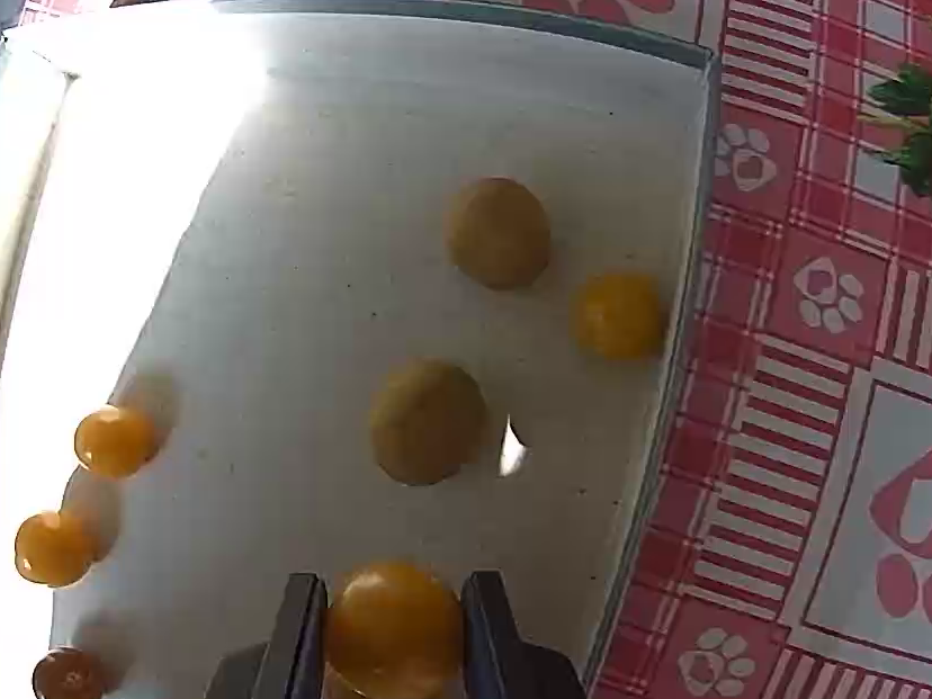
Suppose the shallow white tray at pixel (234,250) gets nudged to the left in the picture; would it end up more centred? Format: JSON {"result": "no"}
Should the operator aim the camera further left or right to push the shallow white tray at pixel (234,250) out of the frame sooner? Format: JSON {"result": "right"}
